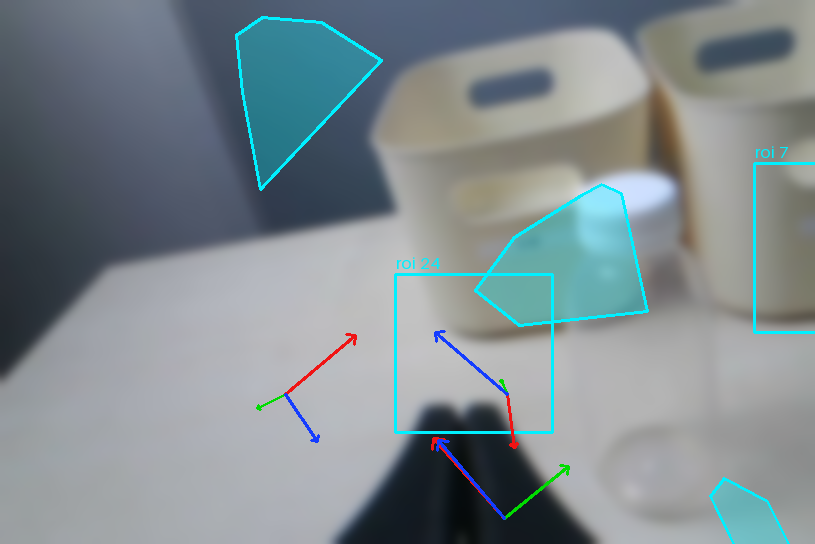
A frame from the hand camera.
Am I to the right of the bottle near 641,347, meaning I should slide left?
no
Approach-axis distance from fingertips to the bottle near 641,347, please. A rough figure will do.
Roughly 17 centimetres ahead of the tips.
